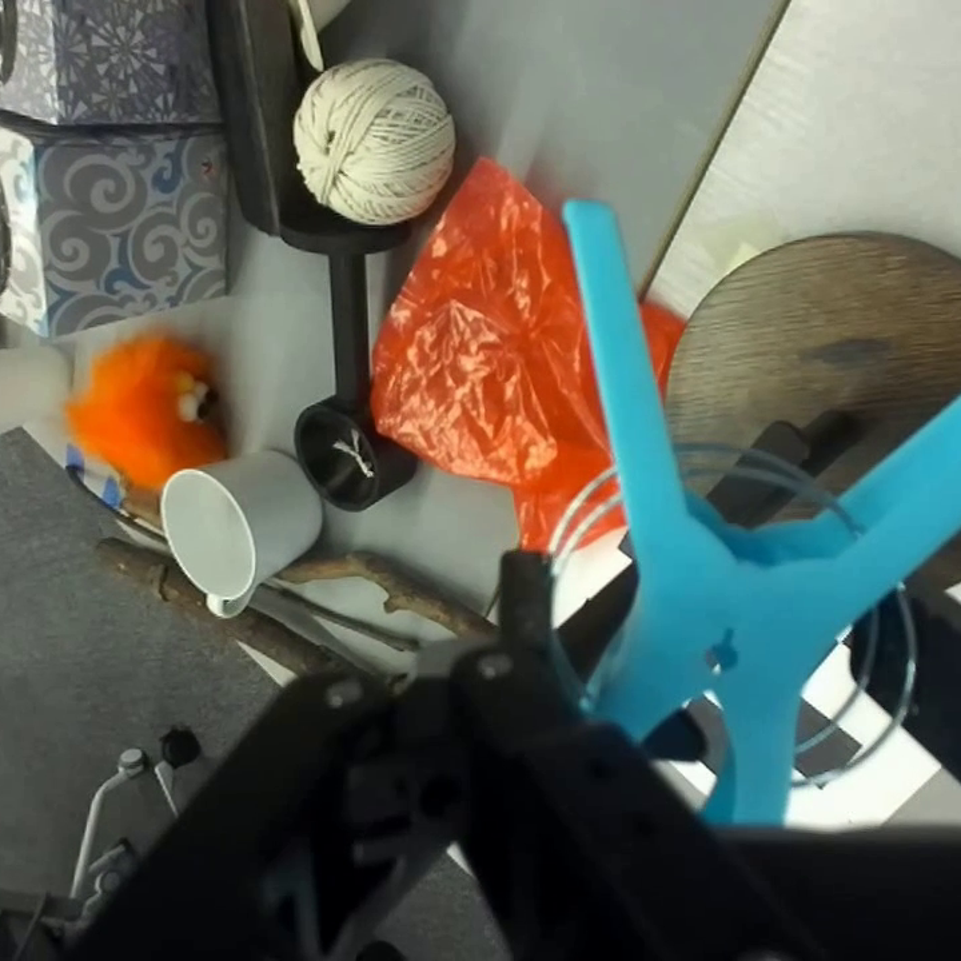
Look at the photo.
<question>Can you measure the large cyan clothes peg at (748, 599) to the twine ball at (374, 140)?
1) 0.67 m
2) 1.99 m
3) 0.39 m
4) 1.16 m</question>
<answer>3</answer>
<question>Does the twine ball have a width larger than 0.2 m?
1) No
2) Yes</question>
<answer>1</answer>
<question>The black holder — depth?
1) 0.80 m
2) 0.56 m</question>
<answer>2</answer>
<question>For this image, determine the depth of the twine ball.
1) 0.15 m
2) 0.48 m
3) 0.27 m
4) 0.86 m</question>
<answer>2</answer>
